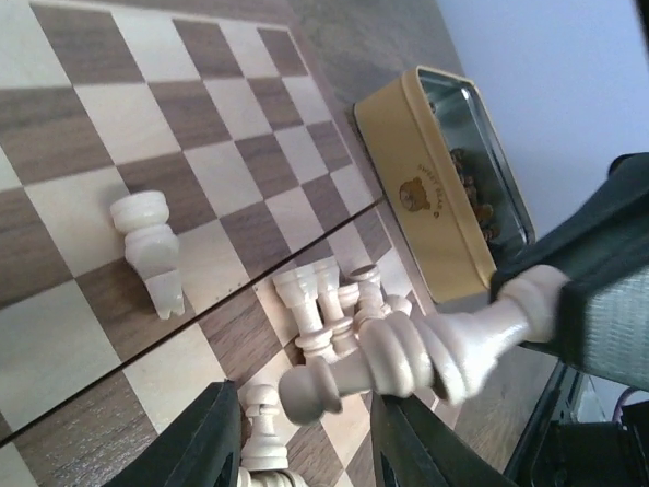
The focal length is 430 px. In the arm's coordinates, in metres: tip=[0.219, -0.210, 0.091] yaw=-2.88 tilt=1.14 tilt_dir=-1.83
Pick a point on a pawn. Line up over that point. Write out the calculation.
Pawn: at (263, 453)
Going straight down, the gripper lands at: (306, 406)
Error right in the picture ≈ 0.028 m (measured parallel to the ground, though from here the point appears left of the landing spot)
Error up in the picture ≈ -0.008 m
Picture right, in the arm's axes = (cos(yaw), sin(yaw)) = (cos(-2.88), sin(-2.88)) = (-0.966, -0.259)
Picture up, in the arm's axes = (-sin(yaw), cos(yaw)) = (0.259, -0.966)
Move = error right × picture right + error up × picture up = 0.028 × (-0.966, -0.259) + (-0.008) × (0.259, -0.966) = (-0.029, 0.000) m
New position = tip + move = (0.219, -0.210) + (-0.029, 0.000) = (0.190, -0.210) m
Length of the move = √((-0.029)² + 0.000²) = 0.029 m
Lined up before moving (within 0.02 m)? 0.029 ≥ 0.02, so no
